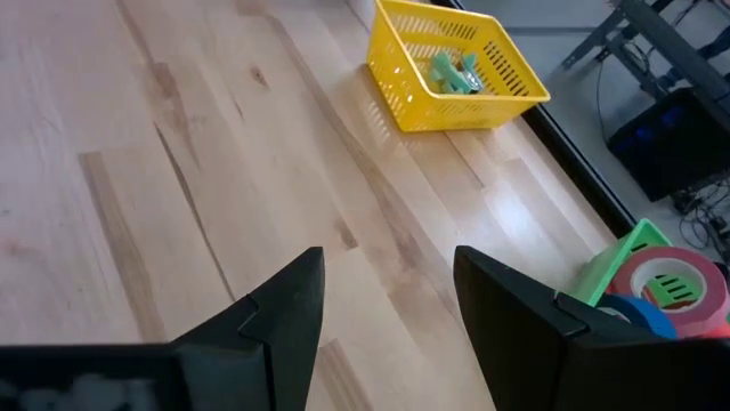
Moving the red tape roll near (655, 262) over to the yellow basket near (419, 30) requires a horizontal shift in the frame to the left.
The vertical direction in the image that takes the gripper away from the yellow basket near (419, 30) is down.
